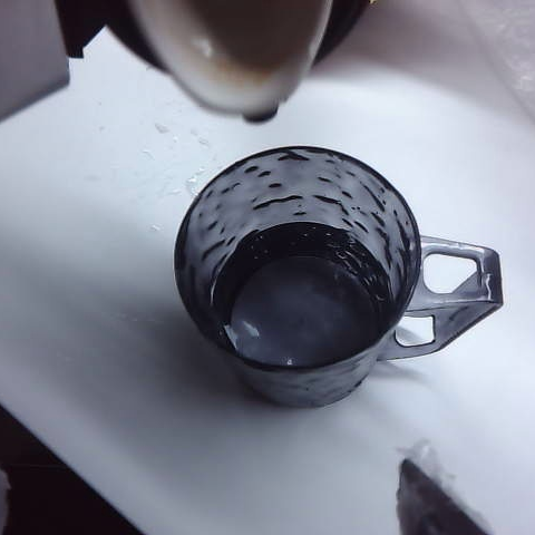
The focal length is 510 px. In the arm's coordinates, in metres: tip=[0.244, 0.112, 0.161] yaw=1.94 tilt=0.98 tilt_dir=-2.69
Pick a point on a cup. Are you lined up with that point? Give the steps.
Cup: at (302, 251)
Spot straight below the gripper: (269, 484)
Gap right in the picture ≈ 0.018 m
Gap up in the picture ≈ 0.102 m
Picture right, in the arm's axes = (cos(yaw), sin(yaw)) = (cos(1.94), sin(1.94)) = (-0.361, 0.933)
Picture up, in the arm's axes = (-sin(yaw), cos(yaw)) = (-0.933, -0.361)
Move = gap right × picture right + gap up × picture up = 0.018 × (-0.361, 0.933) + 0.102 × (-0.933, -0.361) = (-0.102, -0.020) m
New position = tip + move = (0.244, 0.112) + (-0.102, -0.020) = (0.142, 0.092) m
Distance to move = √((-0.102)² + (-0.020)²) = 0.104 m
Lined up (within 0.02 m)? 0.104 ≥ 0.02, so no
